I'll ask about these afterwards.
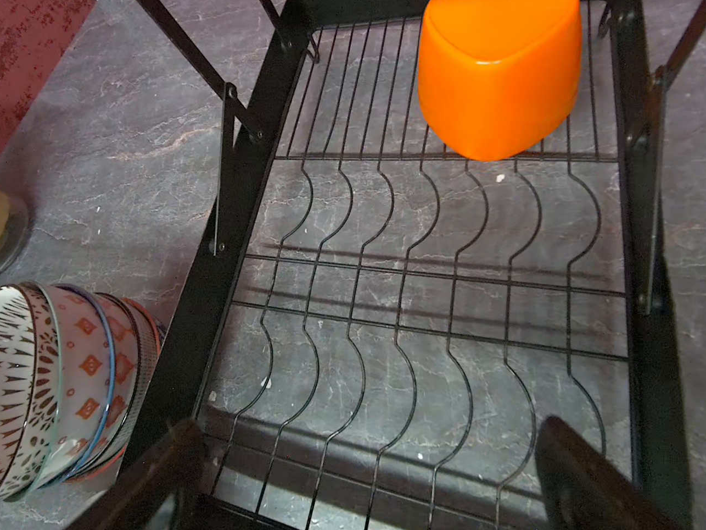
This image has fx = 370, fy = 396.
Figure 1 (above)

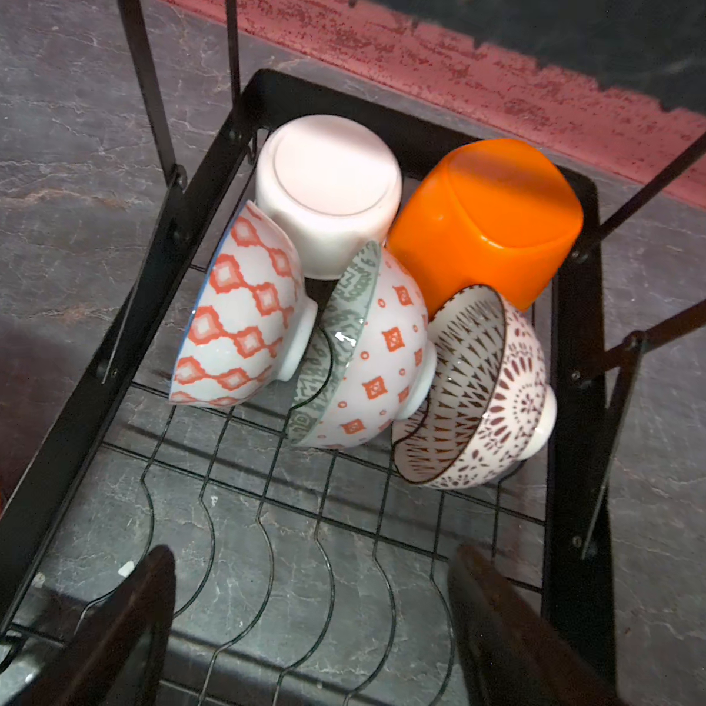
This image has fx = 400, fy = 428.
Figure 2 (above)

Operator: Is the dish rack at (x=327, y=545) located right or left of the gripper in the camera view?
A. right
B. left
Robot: A. right
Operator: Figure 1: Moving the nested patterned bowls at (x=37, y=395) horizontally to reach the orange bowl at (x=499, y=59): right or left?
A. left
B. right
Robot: B. right
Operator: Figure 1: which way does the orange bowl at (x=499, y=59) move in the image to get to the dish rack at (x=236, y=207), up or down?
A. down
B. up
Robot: A. down
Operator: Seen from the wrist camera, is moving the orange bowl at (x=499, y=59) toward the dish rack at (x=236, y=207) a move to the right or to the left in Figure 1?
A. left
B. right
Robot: A. left
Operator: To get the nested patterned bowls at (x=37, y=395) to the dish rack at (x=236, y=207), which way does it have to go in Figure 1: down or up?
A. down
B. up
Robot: B. up
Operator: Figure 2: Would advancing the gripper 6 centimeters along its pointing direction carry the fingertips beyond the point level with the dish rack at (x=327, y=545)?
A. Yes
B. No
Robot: B. No
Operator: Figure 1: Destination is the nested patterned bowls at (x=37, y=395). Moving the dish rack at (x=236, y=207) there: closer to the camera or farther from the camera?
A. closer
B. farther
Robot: A. closer
